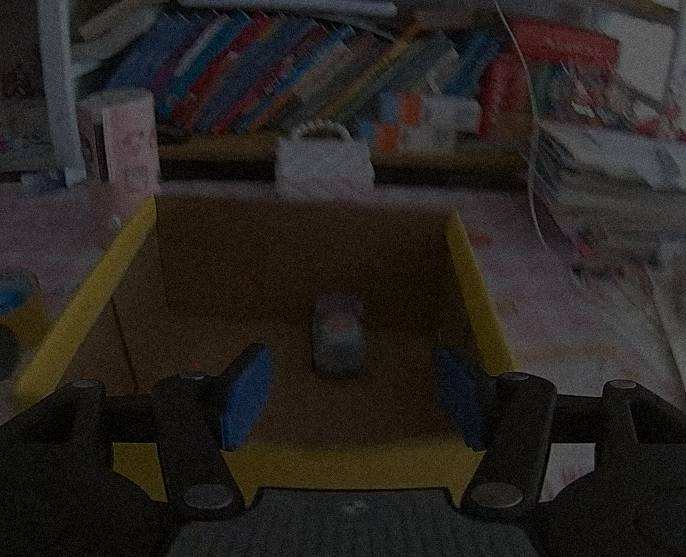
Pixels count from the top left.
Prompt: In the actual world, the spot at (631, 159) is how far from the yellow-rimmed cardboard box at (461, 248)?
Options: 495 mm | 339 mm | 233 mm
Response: 339 mm

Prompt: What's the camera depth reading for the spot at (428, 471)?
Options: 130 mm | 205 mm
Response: 205 mm

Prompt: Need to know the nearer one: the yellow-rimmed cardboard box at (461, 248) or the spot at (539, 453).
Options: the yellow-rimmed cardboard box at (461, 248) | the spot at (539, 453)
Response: the spot at (539, 453)

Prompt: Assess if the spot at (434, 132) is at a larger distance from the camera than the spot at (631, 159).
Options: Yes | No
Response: Yes

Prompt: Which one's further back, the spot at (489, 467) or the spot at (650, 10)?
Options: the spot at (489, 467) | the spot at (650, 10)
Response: the spot at (650, 10)

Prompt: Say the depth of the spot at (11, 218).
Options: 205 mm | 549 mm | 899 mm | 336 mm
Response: 549 mm

